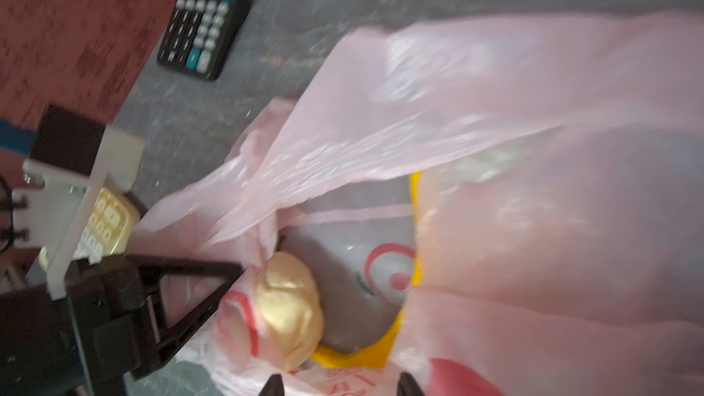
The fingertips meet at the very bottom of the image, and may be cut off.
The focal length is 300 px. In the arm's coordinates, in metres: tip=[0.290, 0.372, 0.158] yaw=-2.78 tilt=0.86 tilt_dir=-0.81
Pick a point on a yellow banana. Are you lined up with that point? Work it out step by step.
Yellow banana: pixel (375, 353)
Where the gripper would land if lowered vertically: (412, 353)
Error right in the picture ≈ -0.023 m
Error up in the picture ≈ 0.000 m
Picture right, in the arm's axes = (cos(yaw), sin(yaw)) = (cos(-2.78), sin(-2.78)) = (-0.935, -0.354)
Picture up, in the arm's axes = (-sin(yaw), cos(yaw)) = (0.354, -0.935)
Move = error right × picture right + error up × picture up = -0.023 × (-0.935, -0.354) + 0.000 × (0.354, -0.935) = (0.022, 0.008) m
New position = tip + move = (0.290, 0.372) + (0.022, 0.008) = (0.312, 0.380) m
Length of the move = √(0.022² + 0.008²) = 0.023 m
Lined up (within 0.02 m)? 0.023 ≥ 0.02, so no
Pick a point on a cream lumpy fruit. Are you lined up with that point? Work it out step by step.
Cream lumpy fruit: pixel (290, 309)
Where the gripper would land if lowered vertically: (412, 353)
Error right in the picture ≈ -0.069 m
Error up in the picture ≈ 0.028 m
Picture right, in the arm's axes = (cos(yaw), sin(yaw)) = (cos(-2.78), sin(-2.78)) = (-0.935, -0.354)
Picture up, in the arm's axes = (-sin(yaw), cos(yaw)) = (0.354, -0.935)
Move = error right × picture right + error up × picture up = -0.069 × (-0.935, -0.354) + 0.028 × (0.354, -0.935) = (0.074, -0.002) m
New position = tip + move = (0.290, 0.372) + (0.074, -0.002) = (0.364, 0.370) m
Length of the move = √(0.074² + (-0.002)²) = 0.074 m
Lined up (within 0.02 m)? 0.074 ≥ 0.02, so no
